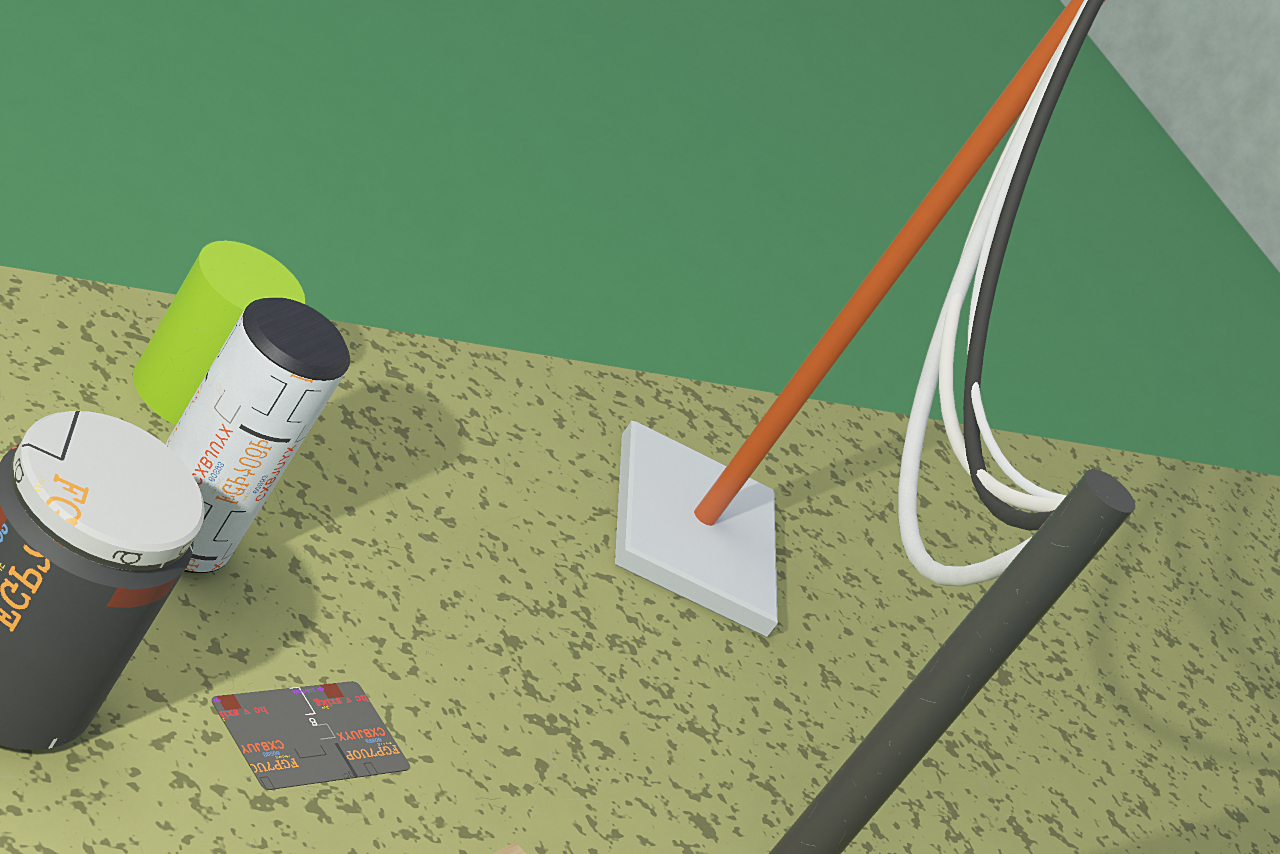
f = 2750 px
How far back from the lens is the card seen at (310, 734)?
(A) 2.62 meters
(B) 1.24 meters
Answer: B
What's the camera depth reading for the can seen at (255, 416)?
(A) 2.13 meters
(B) 6.43 meters
(C) 1.22 meters
(D) 3.70 meters
Answer: C
I need to know which of the spot at pixel (27, 502) and the spot at pixel (1138, 810) is farther from the camera.
(A) the spot at pixel (1138, 810)
(B) the spot at pixel (27, 502)
Answer: A
quick check: the spot at pixel (192, 361) or the jar seen at (83, 565) closer to cam?
(A) the spot at pixel (192, 361)
(B) the jar seen at (83, 565)
Answer: B
Range to the spot at pixel (315, 92)?
(A) 1.51 meters
(B) 3.03 meters
Answer: B
What's the camera depth reading for the spot at pixel (551, 514)?
(A) 1.48 meters
(B) 2.24 meters
Answer: A
Which has the lower depth value, the spot at pixel (334, 120) or the spot at pixel (928, 562)?
(A) the spot at pixel (334, 120)
(B) the spot at pixel (928, 562)
Answer: B
